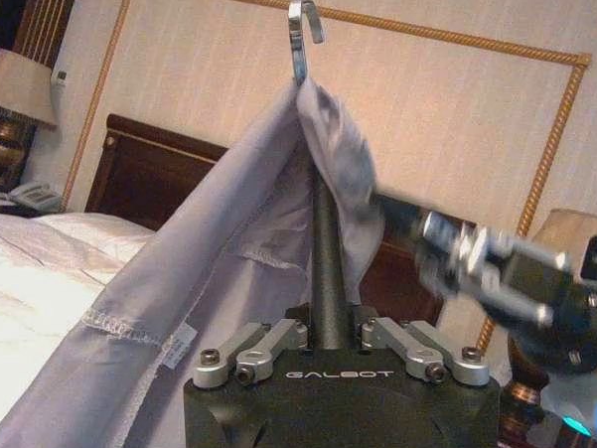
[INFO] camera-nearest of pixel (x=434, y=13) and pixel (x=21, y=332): Pixel (x=21, y=332)
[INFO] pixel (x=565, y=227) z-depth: 1.33 m
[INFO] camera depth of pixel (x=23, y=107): 2.06 m
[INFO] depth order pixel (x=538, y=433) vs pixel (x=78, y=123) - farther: Pixel (x=78, y=123)
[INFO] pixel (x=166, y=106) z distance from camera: 2.15 m
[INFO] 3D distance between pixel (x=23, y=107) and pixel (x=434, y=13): 2.11 m
